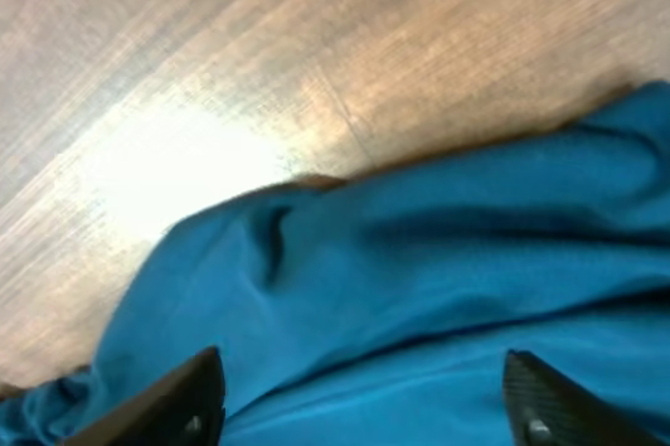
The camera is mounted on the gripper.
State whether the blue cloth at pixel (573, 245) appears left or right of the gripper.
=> right
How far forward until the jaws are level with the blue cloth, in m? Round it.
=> 0.09
